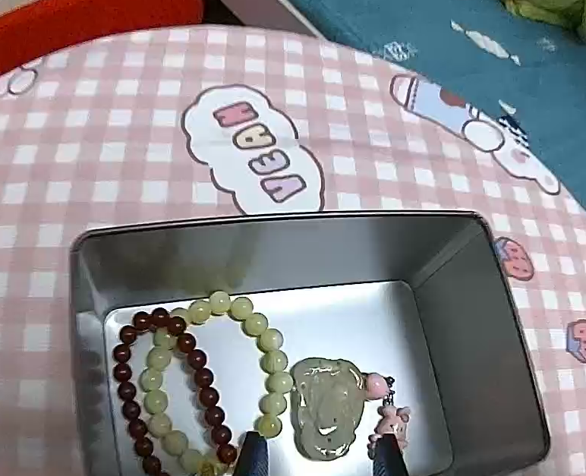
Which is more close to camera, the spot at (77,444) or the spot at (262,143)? spot at (77,444)
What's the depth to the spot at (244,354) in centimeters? 18.9
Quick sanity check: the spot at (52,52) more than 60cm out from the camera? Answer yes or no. Yes.
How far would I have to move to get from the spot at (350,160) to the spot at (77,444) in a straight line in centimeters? 19.5
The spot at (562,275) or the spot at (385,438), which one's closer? spot at (385,438)
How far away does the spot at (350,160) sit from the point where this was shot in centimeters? 25.4
